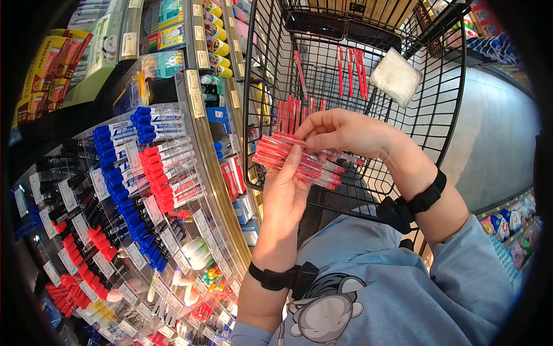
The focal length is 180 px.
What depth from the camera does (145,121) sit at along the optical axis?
28.4cm

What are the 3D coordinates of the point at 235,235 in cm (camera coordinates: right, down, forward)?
(-13.3, 18.9, 52.6)

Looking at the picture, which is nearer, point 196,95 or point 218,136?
point 196,95

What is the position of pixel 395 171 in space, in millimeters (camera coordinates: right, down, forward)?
(160, -5, 201)

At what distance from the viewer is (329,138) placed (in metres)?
0.216

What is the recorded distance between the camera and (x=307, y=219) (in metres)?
0.746

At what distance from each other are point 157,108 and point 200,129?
14.0 centimetres

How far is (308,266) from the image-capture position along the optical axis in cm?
25.7

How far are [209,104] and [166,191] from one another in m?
0.393

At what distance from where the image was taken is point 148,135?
284 mm

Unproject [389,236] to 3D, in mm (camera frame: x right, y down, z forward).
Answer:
(248, 136, 322)

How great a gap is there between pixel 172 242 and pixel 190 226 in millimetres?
80

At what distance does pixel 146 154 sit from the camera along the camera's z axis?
287mm

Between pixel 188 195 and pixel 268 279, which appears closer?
pixel 268 279

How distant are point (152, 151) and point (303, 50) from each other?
0.965 metres

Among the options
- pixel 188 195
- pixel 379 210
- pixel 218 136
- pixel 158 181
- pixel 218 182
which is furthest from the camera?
pixel 218 136

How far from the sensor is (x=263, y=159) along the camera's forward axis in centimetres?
27.8

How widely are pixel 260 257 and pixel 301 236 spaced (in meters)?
0.526

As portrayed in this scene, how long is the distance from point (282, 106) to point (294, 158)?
25.3cm

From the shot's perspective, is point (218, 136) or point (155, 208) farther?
point (218, 136)

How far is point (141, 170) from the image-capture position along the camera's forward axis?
31.0 cm

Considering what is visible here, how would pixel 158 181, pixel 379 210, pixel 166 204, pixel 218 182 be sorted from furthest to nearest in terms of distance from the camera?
1. pixel 218 182
2. pixel 166 204
3. pixel 158 181
4. pixel 379 210

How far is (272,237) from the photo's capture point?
249 mm
